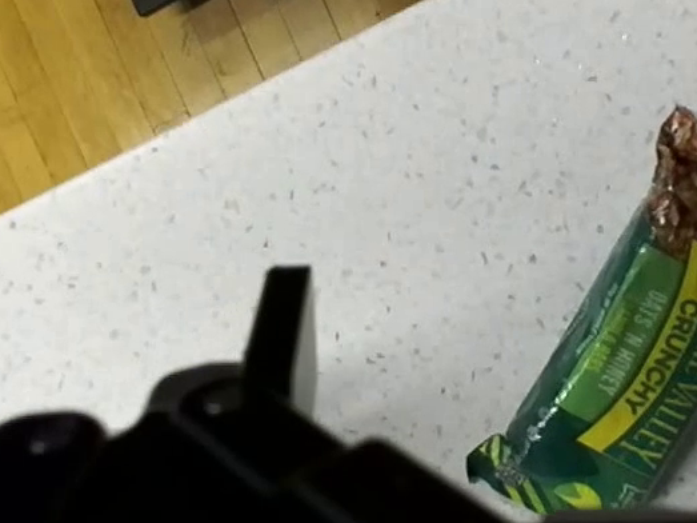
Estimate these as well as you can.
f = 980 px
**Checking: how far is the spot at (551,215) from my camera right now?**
~30.3cm

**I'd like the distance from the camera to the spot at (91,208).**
~35.1cm

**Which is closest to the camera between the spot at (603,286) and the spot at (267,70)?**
The spot at (603,286)

